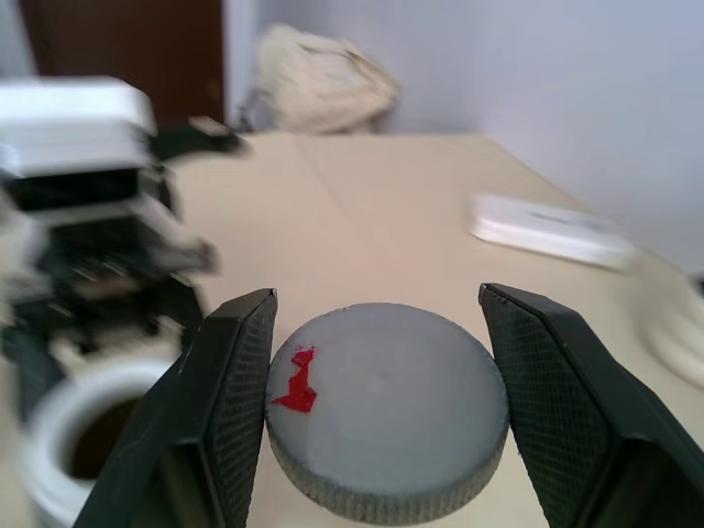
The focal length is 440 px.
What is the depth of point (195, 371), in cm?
6.5
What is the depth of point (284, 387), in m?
0.08
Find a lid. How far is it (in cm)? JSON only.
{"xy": [384, 408], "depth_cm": 7.9}
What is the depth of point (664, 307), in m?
0.42
